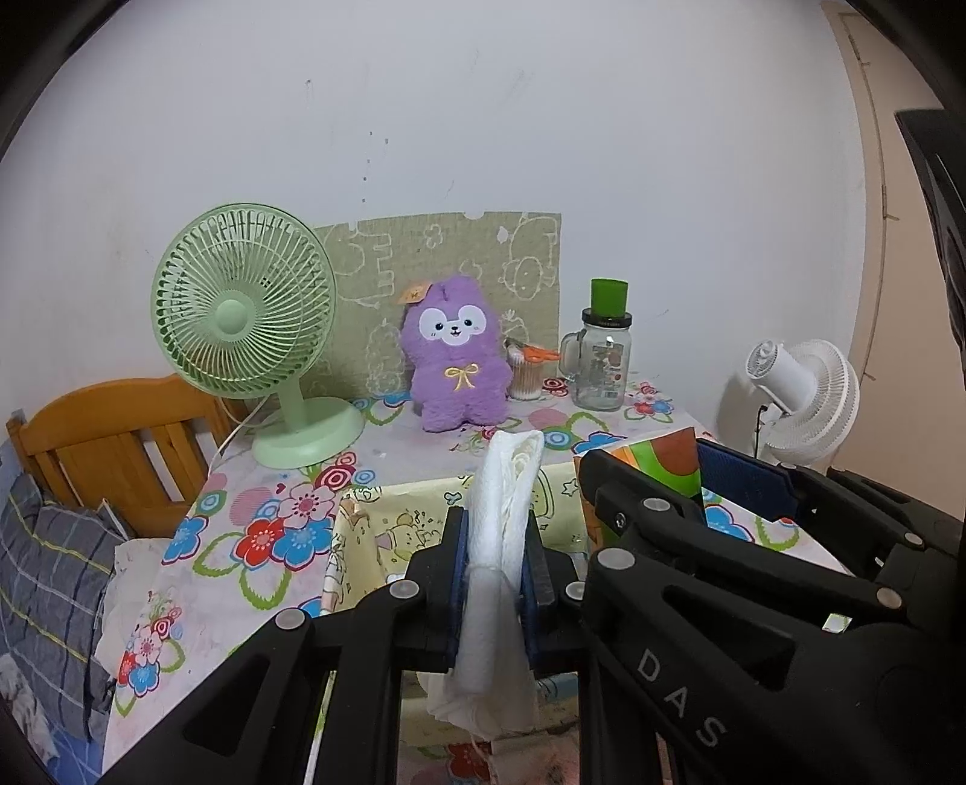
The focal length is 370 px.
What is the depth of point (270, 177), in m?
0.396
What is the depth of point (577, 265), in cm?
56.4
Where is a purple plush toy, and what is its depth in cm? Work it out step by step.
Location: (451, 333)
Edges: (412, 362), (499, 345)
Size in the image = sqrt((499 - 412)^2 + (362 - 345)^2) = 89 px
Actual size: about 12.1 cm
Distance from the camera = focal length * actual size / size in the image = 370 * 12.1 / 89 = 50.3 cm
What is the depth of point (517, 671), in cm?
7.1
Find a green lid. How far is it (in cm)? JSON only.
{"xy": [608, 295], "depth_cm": 45.9}
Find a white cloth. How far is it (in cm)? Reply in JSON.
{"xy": [488, 696], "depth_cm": 6.7}
